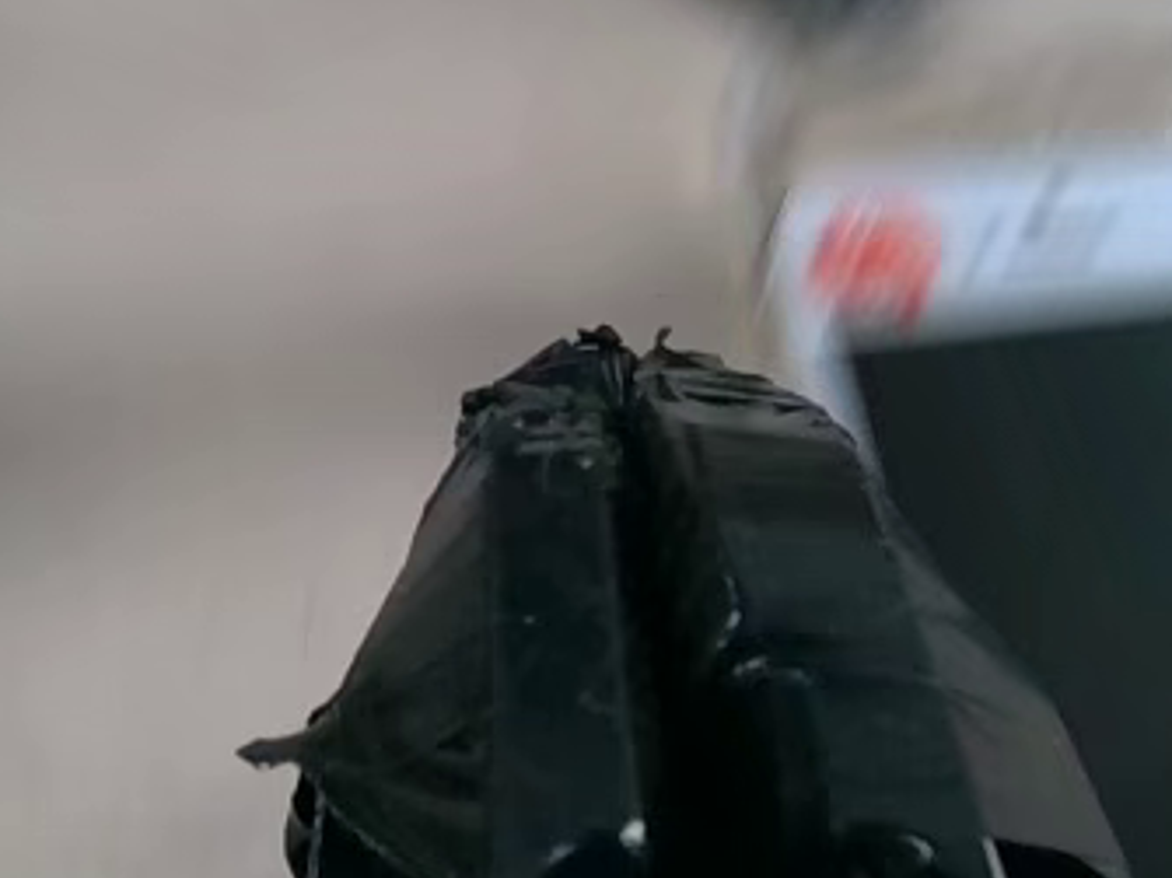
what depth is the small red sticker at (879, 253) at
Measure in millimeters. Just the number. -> 147
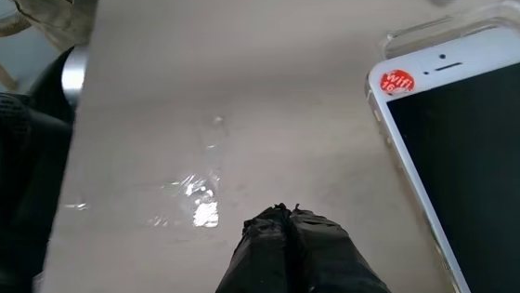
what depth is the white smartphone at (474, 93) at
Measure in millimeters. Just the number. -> 133
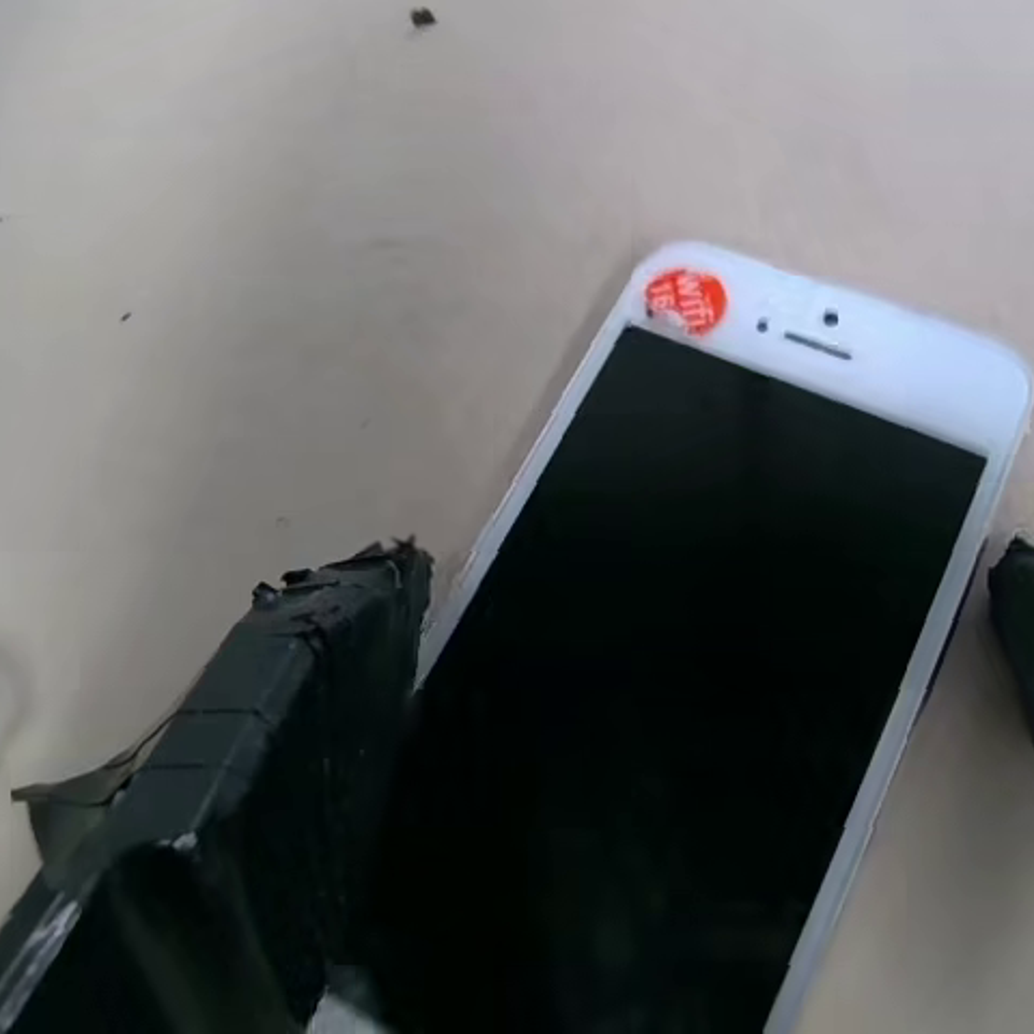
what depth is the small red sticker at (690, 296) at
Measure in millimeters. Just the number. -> 120
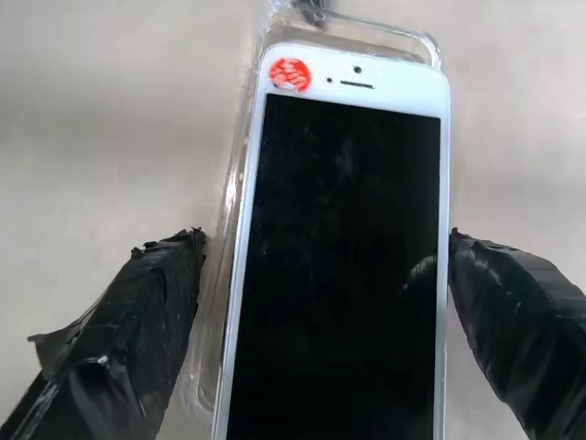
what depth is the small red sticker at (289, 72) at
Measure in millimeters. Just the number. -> 98
